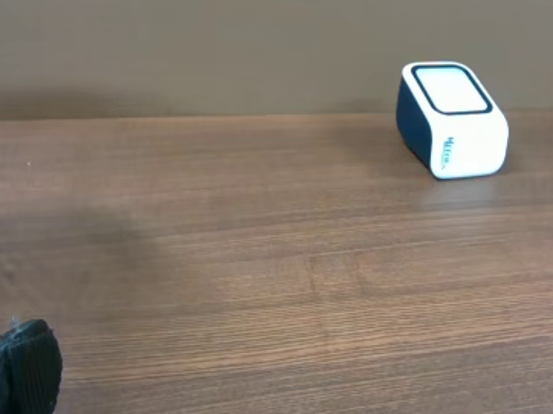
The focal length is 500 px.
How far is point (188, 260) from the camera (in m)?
0.377
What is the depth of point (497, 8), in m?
0.613
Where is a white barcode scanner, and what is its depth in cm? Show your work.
Location: (452, 124)
Edges: (397, 119), (504, 119)
Size in pixels = 504 - 397 = 107 px
Actual size: about 11.3 cm
Distance = focal length * actual size / size in pixels = 500 * 11.3 / 107 = 52.8 cm
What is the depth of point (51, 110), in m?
0.574
